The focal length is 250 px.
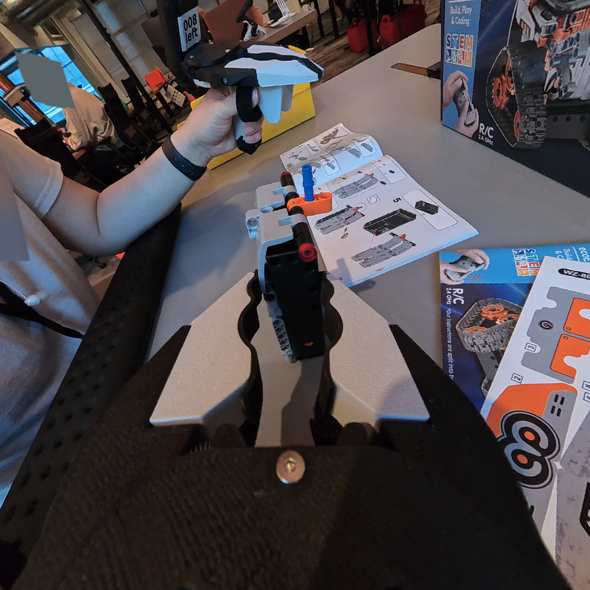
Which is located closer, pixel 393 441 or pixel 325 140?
pixel 393 441

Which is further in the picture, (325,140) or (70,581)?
(325,140)

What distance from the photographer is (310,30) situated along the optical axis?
483.7 cm

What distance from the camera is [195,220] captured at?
1.437ft

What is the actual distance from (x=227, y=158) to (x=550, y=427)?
2.101 feet

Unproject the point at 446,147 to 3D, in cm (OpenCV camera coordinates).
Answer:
(18.0, -17.6, 29.4)

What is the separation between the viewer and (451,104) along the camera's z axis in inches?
11.51

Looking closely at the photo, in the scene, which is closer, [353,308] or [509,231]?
[353,308]

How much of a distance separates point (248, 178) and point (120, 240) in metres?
0.245

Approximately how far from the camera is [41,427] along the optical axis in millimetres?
231

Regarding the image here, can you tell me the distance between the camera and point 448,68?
0.274 metres

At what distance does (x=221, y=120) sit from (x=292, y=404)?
353mm

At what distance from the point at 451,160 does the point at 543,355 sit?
0.231 metres

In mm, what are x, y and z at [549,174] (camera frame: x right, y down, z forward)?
(215, -102, 210)

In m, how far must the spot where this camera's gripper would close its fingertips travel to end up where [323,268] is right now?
0.101

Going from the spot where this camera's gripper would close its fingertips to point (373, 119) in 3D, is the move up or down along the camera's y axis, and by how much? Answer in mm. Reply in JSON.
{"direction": "up", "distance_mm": 280}

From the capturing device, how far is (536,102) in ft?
0.642

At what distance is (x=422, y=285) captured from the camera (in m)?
0.198

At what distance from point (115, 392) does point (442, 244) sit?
0.318 m

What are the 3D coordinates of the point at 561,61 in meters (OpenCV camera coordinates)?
(0.181, -0.159, 0.169)

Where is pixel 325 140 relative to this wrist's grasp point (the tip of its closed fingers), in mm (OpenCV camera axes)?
(55, -257, 280)

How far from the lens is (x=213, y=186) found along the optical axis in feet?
1.651

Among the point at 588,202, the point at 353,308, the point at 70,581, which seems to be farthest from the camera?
the point at 588,202

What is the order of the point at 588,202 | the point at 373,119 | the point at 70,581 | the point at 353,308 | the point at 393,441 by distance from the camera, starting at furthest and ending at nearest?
the point at 373,119 > the point at 588,202 > the point at 353,308 > the point at 393,441 > the point at 70,581

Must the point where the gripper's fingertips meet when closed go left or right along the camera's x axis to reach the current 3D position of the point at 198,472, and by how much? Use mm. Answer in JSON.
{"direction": "left", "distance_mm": 18}

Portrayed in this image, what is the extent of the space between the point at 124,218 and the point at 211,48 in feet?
0.856

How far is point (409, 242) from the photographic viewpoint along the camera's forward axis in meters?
0.226
